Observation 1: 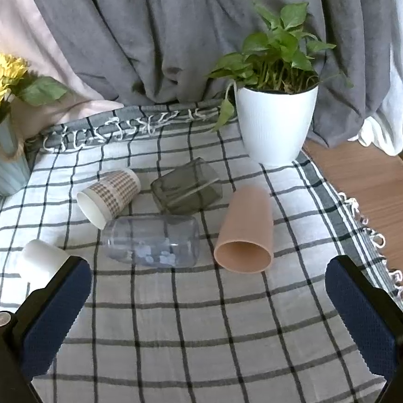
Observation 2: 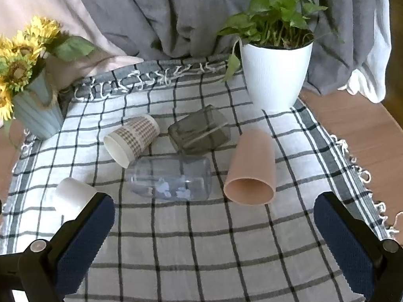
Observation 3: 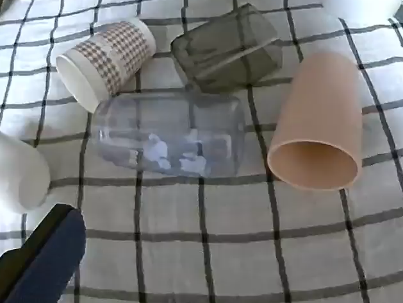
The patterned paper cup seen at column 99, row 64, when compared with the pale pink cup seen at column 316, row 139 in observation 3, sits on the left.
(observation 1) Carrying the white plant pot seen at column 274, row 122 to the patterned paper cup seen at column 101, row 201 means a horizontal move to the left in the frame.
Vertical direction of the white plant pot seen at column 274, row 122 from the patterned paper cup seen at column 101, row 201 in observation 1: up
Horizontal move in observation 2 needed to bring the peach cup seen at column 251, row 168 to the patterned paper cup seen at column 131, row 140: left.
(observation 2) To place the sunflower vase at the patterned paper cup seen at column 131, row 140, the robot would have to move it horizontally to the right in the image.
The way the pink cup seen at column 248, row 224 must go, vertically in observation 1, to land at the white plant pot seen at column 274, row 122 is up.
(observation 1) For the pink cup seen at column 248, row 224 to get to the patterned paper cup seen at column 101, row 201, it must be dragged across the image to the left.
